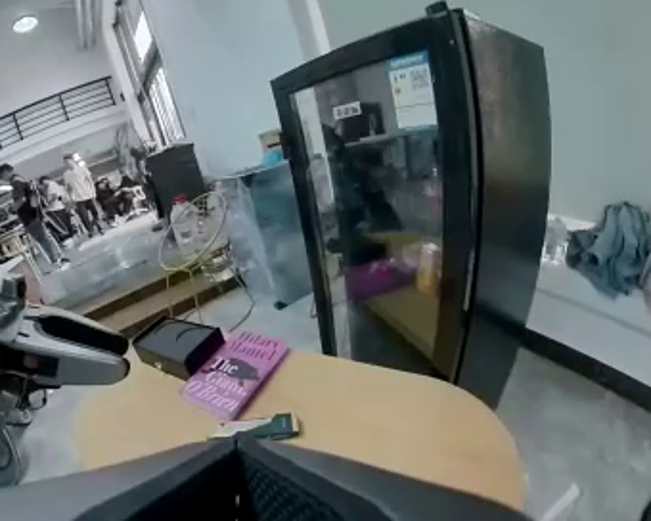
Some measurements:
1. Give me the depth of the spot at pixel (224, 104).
roughly 222 cm
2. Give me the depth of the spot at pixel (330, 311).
roughly 78 cm
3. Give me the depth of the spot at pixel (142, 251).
roughly 248 cm
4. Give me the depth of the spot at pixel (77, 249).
roughly 335 cm
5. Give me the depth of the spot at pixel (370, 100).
roughly 46 cm
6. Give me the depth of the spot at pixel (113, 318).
roughly 165 cm
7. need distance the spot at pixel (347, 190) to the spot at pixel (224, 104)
roughly 218 cm
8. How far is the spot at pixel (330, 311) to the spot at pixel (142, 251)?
roughly 247 cm
